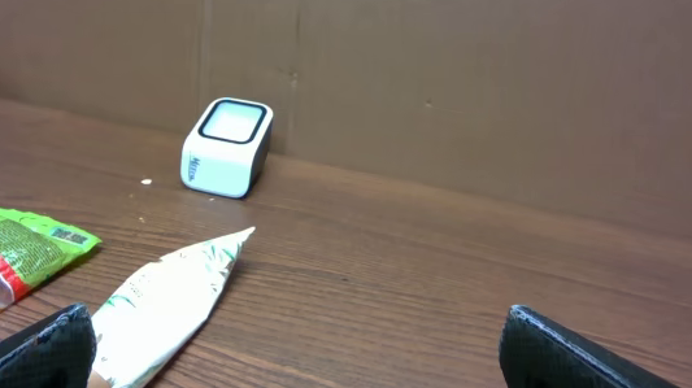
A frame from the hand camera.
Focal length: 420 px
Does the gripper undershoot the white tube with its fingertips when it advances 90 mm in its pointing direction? yes
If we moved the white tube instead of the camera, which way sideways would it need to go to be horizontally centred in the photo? right
